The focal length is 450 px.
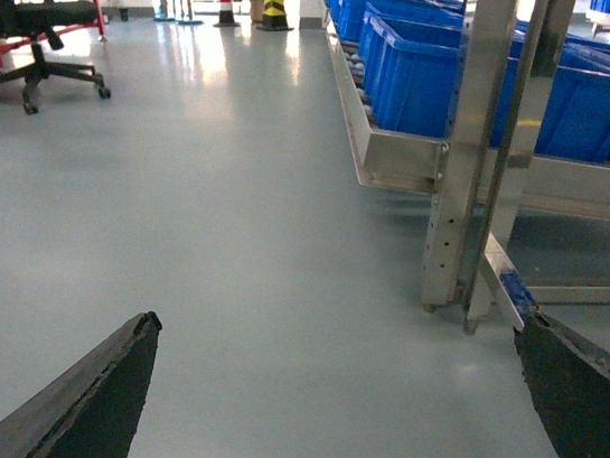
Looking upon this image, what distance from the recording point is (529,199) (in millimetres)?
874

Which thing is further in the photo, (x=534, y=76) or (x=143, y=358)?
(x=534, y=76)

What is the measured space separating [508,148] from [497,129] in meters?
0.159

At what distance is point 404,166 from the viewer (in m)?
0.825

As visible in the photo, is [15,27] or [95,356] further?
[15,27]

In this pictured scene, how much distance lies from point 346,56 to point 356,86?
31.4 centimetres

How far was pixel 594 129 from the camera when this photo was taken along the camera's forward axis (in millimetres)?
842

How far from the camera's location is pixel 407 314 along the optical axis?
3.076 feet

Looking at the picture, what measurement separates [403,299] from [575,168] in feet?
1.361

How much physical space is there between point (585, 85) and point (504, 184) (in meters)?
0.262

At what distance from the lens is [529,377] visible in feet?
0.316

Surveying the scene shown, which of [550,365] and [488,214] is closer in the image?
[550,365]

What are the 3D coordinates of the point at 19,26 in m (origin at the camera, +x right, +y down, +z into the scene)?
(-1.273, -0.906, 1.954)

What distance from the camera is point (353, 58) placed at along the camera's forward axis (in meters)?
1.360

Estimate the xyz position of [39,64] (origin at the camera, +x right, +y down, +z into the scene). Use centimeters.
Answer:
(-134.1, -83.4, 222.0)

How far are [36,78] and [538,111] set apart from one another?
2.314 m

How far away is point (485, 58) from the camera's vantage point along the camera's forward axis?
0.670 metres

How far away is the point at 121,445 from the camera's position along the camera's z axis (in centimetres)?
8.7

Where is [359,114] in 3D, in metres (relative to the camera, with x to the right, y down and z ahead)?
(0.111, -0.234, 0.920)

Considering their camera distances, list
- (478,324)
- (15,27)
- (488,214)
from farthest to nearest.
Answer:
(15,27), (478,324), (488,214)

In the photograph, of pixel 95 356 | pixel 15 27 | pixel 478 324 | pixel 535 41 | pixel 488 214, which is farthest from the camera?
pixel 15 27

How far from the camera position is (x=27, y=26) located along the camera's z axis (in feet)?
6.474

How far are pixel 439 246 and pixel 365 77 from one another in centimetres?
45.1
